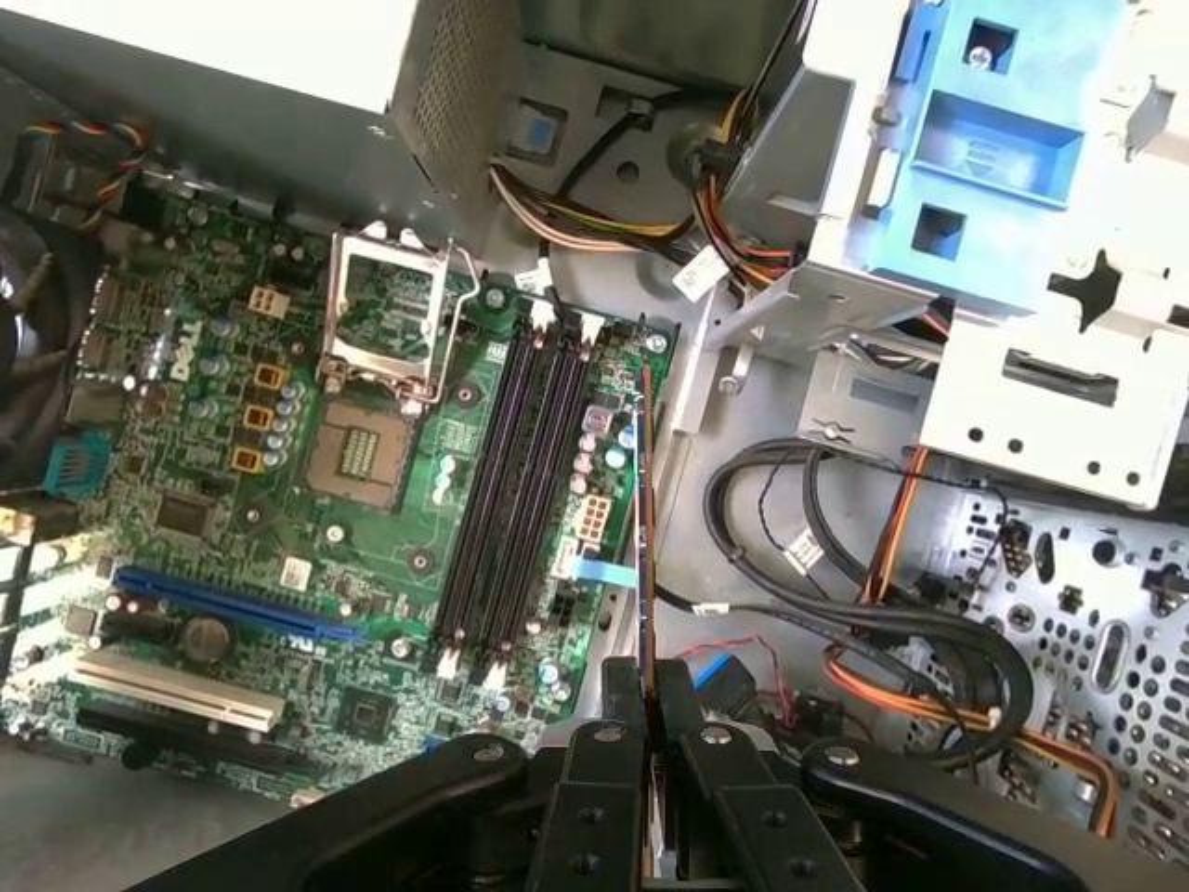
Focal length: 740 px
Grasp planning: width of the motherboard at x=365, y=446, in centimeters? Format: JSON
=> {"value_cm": 21.1}
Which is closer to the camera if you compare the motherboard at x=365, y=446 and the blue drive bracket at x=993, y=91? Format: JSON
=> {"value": "blue drive bracket"}
